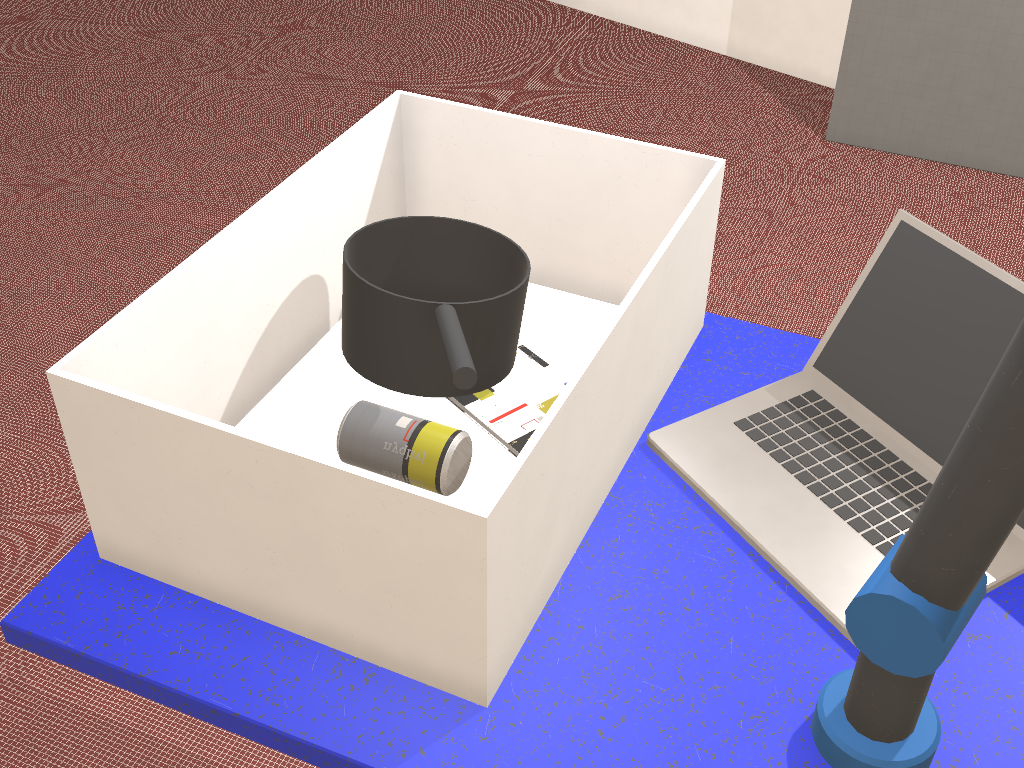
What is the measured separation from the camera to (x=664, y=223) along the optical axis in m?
1.352

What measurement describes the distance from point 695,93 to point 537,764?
2882 millimetres

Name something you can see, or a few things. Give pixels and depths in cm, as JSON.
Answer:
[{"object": "pot", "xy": [410, 327], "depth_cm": 120.7}]

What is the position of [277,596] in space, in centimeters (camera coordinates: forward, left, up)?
(102.6, 20.1, -18.3)

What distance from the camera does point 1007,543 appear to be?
1.127 meters

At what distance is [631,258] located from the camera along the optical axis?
4.587 ft

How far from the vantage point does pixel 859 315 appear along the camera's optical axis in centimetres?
128.8

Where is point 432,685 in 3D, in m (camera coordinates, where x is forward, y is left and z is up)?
(1.004, 0.067, -0.253)

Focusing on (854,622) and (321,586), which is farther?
(321,586)

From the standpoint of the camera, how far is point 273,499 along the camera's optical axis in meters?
0.948

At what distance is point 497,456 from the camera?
1229 millimetres

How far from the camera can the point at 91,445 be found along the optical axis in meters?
1.013

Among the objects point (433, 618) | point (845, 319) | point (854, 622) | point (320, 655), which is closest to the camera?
point (854, 622)

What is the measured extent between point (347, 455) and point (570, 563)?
0.246 m

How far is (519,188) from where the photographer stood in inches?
55.44

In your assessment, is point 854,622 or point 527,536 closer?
point 854,622

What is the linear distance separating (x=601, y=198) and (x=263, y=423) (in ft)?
1.500

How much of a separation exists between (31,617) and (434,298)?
57.2cm
